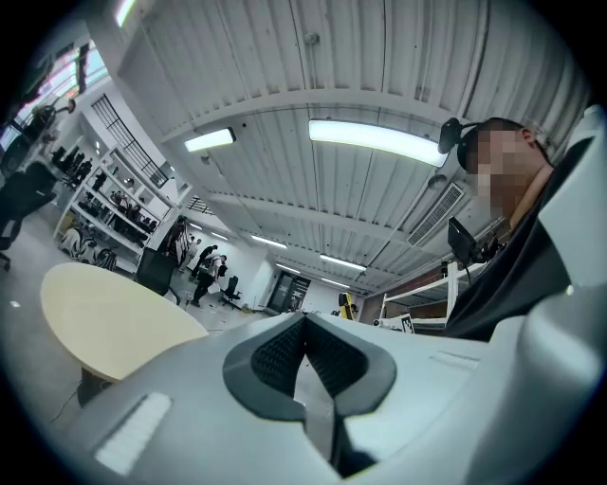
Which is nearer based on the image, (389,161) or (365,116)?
(365,116)

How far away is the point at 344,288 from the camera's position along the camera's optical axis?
5.285 m

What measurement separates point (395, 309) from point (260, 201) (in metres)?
4.272

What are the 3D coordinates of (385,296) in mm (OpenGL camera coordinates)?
(1805, -1171, -2777)

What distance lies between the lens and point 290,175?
2182 mm

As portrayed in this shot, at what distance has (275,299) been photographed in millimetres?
5185

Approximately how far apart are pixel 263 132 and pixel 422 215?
8.479ft

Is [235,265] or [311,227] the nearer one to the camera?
[311,227]

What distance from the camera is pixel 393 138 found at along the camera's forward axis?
88.2 cm

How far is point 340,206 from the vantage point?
2.379m

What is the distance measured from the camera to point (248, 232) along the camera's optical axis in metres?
5.323

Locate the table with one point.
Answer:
(105, 317)

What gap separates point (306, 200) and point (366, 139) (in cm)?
165.9

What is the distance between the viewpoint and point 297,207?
2821mm

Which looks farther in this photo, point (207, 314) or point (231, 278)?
point (231, 278)

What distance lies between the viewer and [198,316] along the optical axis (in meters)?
2.719

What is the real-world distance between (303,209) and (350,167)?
1305 mm

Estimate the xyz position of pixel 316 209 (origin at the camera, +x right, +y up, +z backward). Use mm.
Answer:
(256, 636, -2709)
